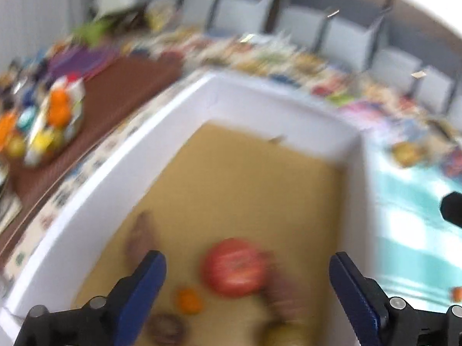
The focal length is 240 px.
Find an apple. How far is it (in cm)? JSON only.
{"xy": [236, 268], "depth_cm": 22.5}
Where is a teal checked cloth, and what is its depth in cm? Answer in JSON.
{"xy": [422, 242], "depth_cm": 34.9}
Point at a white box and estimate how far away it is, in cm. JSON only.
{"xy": [358, 182], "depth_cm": 34.1}
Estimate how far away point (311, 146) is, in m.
0.43
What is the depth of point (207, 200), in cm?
33.5
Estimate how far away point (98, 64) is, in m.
0.70
